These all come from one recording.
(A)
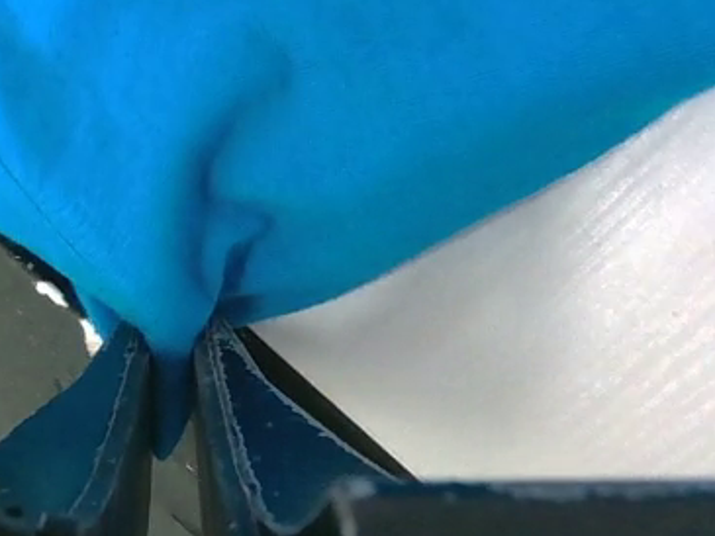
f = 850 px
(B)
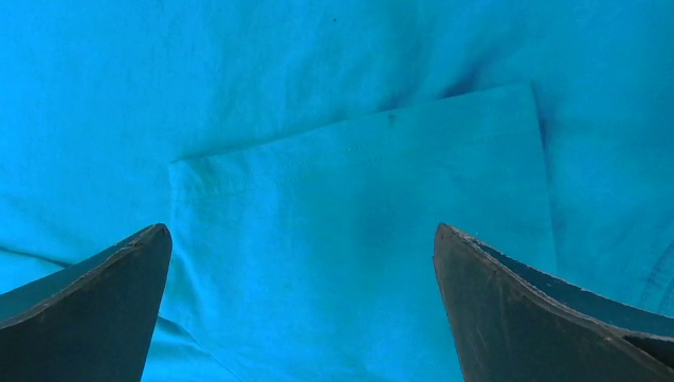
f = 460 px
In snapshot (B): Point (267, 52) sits 20.8 cm from the camera.
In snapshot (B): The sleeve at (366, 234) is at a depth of 20.6 cm.
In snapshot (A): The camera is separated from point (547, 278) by 13.6 cm.
